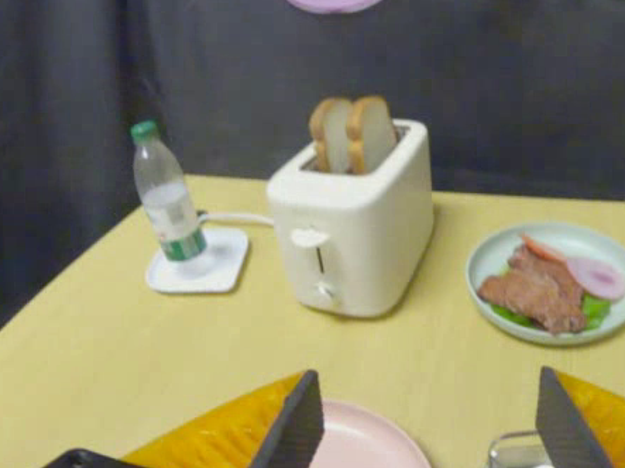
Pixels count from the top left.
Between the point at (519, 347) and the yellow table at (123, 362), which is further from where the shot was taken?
yellow table at (123, 362)

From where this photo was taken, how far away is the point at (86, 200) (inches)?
39

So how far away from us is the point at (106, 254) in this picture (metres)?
0.69

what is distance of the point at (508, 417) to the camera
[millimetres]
347

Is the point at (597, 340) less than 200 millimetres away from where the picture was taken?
no

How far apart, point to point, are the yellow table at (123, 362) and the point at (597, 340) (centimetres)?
52

